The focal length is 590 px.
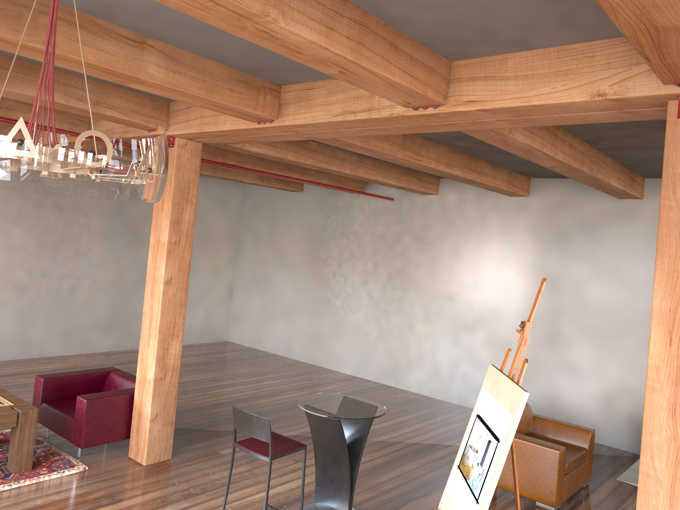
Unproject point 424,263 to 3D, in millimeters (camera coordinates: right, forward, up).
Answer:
(1340, 9309, -572)

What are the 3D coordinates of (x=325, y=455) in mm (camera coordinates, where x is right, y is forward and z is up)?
(-121, 4760, -1840)

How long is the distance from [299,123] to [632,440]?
5904 millimetres

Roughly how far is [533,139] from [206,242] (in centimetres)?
820

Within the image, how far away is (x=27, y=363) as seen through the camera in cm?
882

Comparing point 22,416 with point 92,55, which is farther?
point 22,416

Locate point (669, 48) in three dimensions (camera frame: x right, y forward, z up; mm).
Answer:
(1315, 2346, 714)

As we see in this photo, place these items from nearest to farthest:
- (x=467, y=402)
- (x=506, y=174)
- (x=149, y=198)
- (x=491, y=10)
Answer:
(x=149, y=198) < (x=491, y=10) < (x=506, y=174) < (x=467, y=402)

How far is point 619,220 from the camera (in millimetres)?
7523

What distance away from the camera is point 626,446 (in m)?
7.27

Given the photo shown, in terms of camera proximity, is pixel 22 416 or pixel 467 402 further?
pixel 467 402

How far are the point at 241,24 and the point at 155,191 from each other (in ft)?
3.25

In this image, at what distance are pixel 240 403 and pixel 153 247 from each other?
3048 mm

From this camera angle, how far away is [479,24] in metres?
2.96

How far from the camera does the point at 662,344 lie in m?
2.83

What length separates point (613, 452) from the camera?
23.5 feet

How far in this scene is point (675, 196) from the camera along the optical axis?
9.34 feet

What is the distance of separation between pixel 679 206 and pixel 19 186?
291cm

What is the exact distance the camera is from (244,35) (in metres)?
2.66

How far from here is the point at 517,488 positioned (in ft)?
10.9

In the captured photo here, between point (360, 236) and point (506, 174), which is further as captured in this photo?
point (360, 236)

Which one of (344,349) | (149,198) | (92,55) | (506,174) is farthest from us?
(344,349)

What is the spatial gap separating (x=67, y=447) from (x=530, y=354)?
5.82 metres
